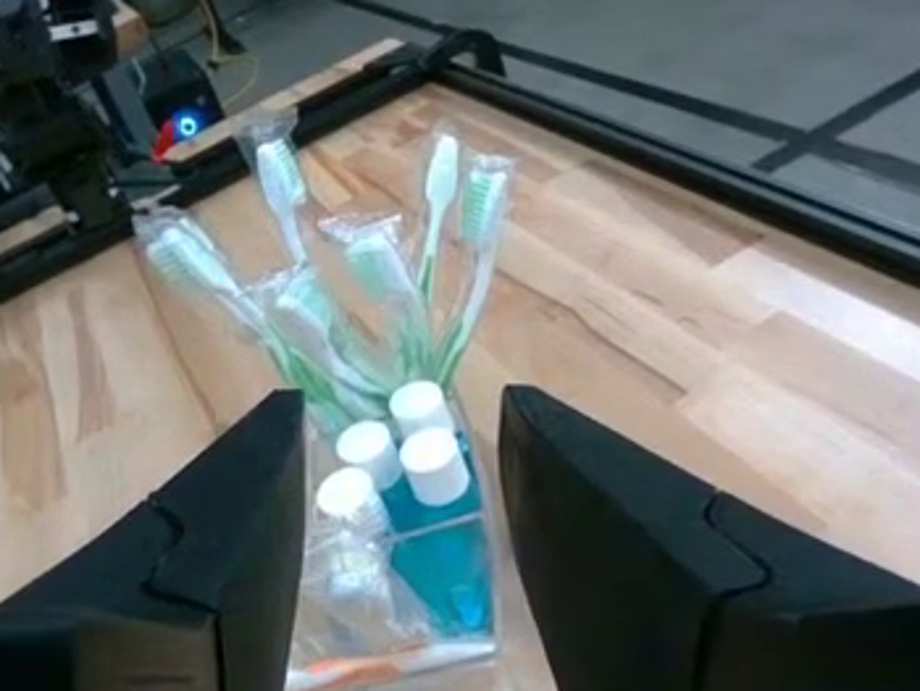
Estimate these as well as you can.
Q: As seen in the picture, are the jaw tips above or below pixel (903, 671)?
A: In the picture, the jaw tips are above pixel (903, 671).
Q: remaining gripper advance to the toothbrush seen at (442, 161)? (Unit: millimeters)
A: Estimated 281 millimeters.
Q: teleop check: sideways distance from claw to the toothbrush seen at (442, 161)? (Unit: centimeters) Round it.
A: Close to 4 centimeters right.
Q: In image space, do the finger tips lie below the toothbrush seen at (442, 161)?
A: Yes.
